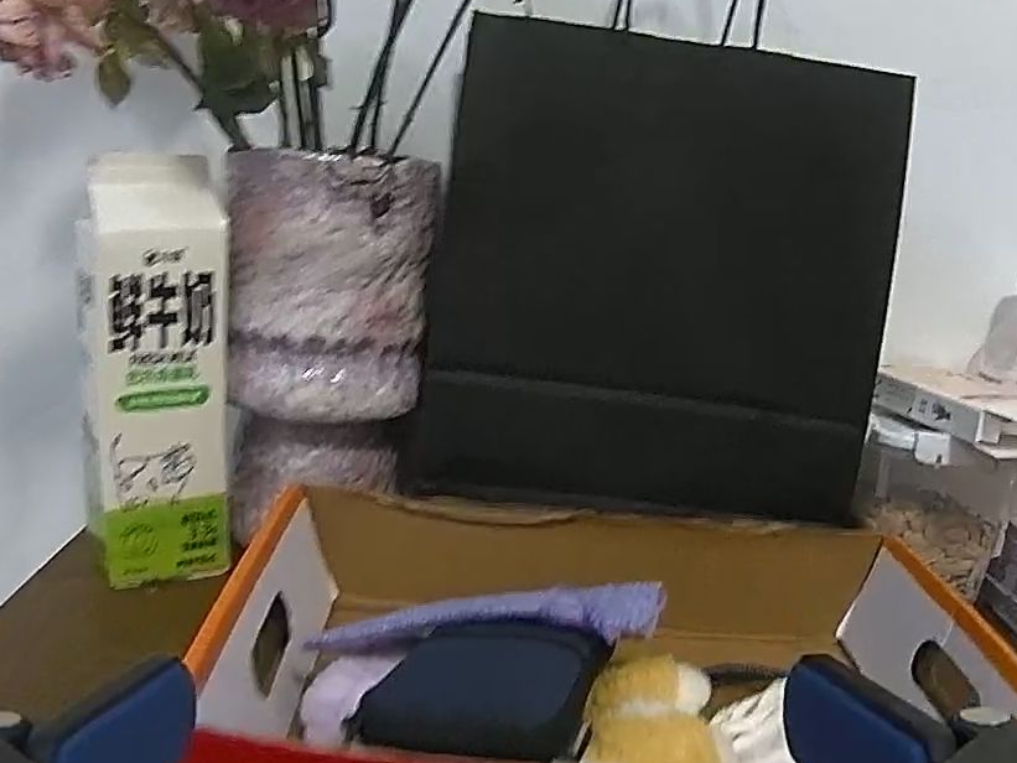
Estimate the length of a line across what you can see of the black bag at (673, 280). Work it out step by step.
Real size ≈ 25.2 cm
Endpoints: (437, 248), (886, 309)
Size in pixels = √((886 - 437)² + (309 - 248)²) = 453 px
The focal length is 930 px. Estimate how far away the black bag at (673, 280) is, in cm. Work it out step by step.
Depth = focal length × real size / size in pixels = 930 × 25.2 / 453 = 51.7 cm
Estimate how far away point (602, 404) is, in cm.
51.3
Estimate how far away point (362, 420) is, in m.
0.512
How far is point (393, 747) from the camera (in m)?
0.282
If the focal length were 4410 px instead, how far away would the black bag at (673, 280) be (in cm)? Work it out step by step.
Depth = focal length × real size / size in pixels = 4410 × 25.2 / 453 = 245.3 cm
